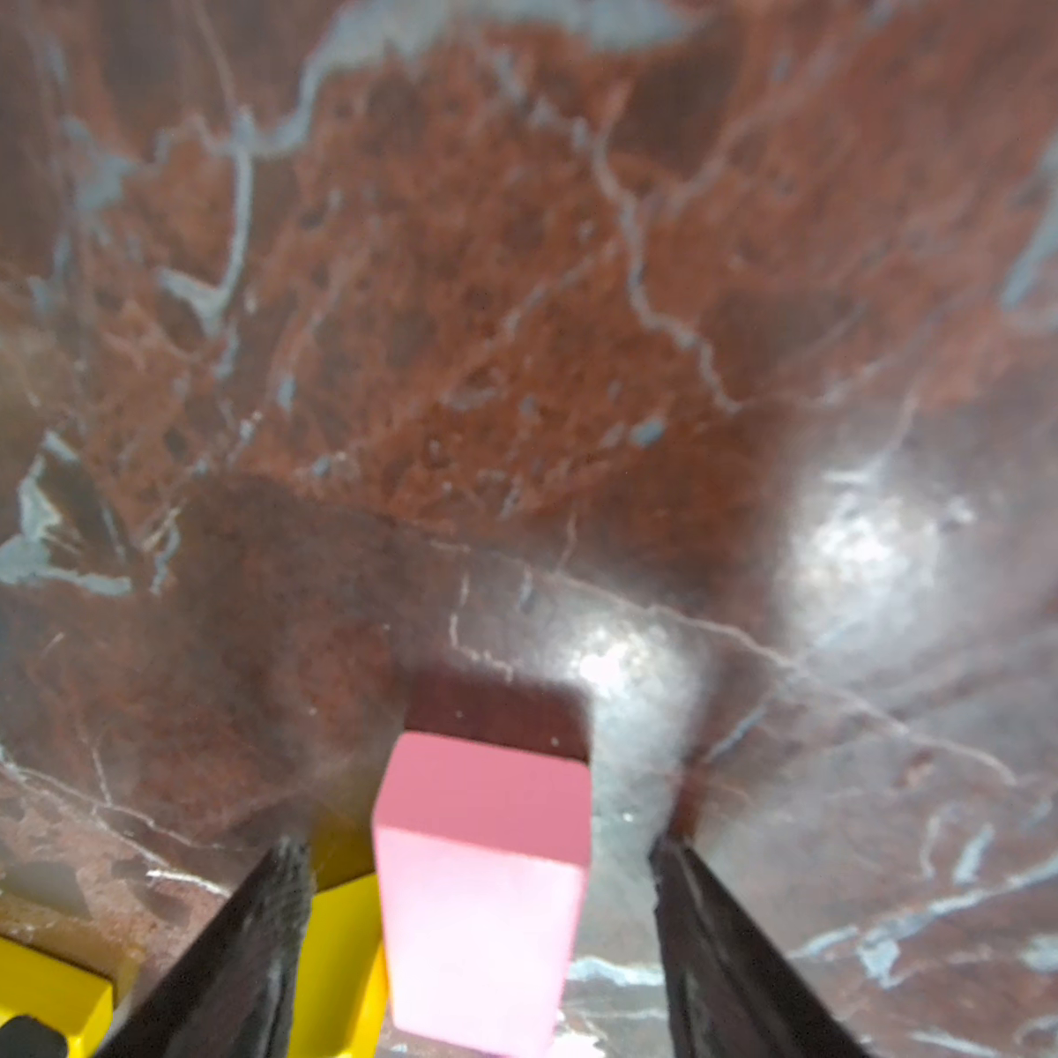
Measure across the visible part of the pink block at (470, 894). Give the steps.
Real span ≈ 2.9 cm
Edges: (378, 877), (578, 915)
Span in the image = √((578 − 378)² + (915 − 877)²) = 204 px
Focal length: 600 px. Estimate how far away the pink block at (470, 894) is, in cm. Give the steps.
Distance = focal length × real span ÷ span in the image = 600 × 2.9 ÷ 204 = 8.5 cm
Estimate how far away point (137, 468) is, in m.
0.075
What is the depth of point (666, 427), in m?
0.060
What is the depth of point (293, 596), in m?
0.081
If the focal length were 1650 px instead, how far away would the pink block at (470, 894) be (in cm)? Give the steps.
Distance = focal length × real span ÷ span in the image = 1650 × 2.9 ÷ 204 = 23.5 cm
